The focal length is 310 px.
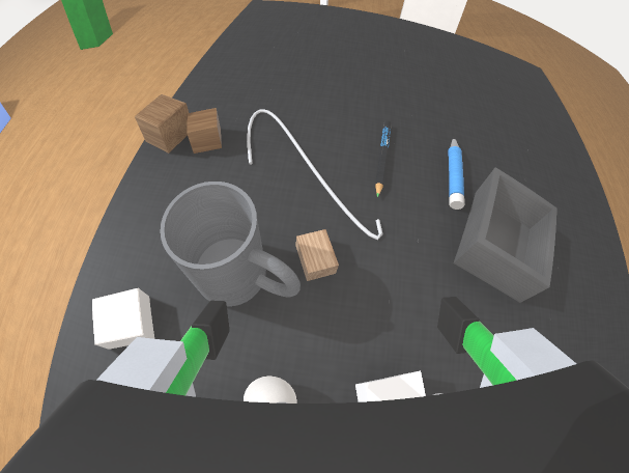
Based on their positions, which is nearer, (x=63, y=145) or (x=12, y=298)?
(x=12, y=298)

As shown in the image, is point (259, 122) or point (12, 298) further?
point (12, 298)

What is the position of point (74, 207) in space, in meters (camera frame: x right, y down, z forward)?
(-1.023, -0.126, 1.063)

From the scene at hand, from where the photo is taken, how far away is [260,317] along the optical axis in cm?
25.8

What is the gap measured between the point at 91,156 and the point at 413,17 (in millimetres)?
2345

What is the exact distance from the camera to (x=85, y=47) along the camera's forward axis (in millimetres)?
1701

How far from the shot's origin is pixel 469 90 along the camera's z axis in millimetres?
448

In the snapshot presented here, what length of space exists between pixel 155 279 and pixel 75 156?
145.0cm

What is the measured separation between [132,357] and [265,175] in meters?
0.264

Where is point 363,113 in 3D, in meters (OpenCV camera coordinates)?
(0.064, -0.161, 0.387)

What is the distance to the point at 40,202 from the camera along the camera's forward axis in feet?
3.486

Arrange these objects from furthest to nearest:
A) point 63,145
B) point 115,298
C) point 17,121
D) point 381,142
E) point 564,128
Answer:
point 17,121 → point 63,145 → point 564,128 → point 381,142 → point 115,298

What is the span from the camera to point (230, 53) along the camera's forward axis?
1.460ft

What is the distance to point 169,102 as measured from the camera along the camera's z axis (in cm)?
31.5

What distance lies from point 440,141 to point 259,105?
24.2cm

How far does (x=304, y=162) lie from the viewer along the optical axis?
1.116 ft

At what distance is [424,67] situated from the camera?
1.525ft
